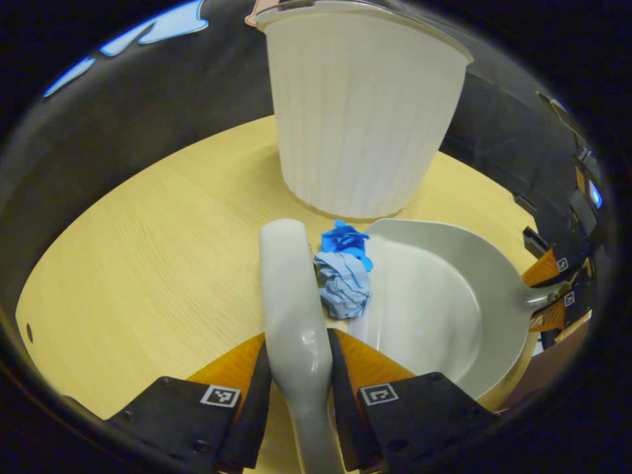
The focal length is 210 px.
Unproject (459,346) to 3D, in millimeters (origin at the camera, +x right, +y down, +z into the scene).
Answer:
(159, 131, 158)

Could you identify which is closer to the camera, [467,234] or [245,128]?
[467,234]

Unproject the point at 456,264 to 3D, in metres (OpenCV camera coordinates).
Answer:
(0.180, 0.038, 0.223)

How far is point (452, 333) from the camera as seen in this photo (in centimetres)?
17.1

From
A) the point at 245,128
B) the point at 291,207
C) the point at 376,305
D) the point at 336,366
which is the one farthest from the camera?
the point at 245,128

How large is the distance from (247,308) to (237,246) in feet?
0.274

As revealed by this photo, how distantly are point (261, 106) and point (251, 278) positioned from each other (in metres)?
0.563

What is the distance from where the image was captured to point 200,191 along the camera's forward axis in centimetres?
28.6

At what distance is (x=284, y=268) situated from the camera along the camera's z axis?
0.130 metres

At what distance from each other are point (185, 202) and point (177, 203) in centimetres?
1.6

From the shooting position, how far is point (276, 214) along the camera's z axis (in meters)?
0.265

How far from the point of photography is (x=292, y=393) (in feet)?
0.280

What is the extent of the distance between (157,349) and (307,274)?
17.9 centimetres

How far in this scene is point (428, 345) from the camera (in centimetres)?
16.4

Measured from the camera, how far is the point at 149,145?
0.993ft

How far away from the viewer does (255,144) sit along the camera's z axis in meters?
0.400

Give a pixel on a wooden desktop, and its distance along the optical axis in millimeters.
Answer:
[153,263], 198 millimeters

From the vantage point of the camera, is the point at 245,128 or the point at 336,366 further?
the point at 245,128
